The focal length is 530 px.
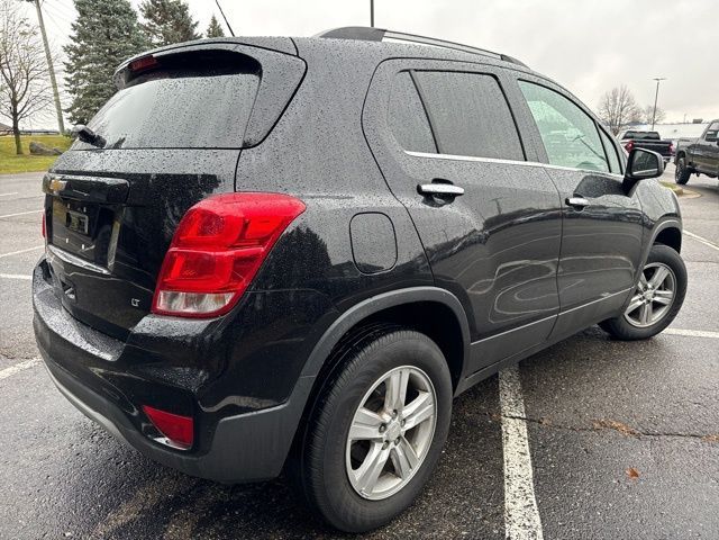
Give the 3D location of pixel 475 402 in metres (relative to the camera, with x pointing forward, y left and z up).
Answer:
(3.12, -0.68, -0.77)

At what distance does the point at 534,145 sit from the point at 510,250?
62cm

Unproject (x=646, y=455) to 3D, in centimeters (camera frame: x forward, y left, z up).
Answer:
(260, -139, -90)

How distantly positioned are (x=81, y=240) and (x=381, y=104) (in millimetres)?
1251

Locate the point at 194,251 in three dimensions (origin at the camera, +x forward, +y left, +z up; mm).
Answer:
(1636, 503, 57)

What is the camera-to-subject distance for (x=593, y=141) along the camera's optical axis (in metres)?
3.31

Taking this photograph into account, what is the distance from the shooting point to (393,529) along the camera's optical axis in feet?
6.95

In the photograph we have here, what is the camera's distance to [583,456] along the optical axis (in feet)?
8.48

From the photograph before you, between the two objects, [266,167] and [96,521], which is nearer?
[266,167]

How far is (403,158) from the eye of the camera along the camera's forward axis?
2.05 m

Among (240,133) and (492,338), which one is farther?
(492,338)

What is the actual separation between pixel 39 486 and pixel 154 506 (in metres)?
0.56

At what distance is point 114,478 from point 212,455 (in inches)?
39.8

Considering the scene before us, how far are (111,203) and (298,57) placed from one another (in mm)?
818

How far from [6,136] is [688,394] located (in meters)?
51.6

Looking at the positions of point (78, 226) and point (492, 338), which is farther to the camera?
point (492, 338)

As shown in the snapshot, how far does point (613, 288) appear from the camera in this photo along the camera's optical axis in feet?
11.0

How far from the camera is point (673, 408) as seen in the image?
9.99 feet

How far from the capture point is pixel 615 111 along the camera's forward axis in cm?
6681

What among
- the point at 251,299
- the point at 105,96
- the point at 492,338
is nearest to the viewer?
the point at 251,299

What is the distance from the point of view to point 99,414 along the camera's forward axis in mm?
1916

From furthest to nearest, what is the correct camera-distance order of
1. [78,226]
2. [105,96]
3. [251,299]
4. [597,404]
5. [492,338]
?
1. [105,96]
2. [597,404]
3. [492,338]
4. [78,226]
5. [251,299]

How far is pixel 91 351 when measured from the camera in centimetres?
188
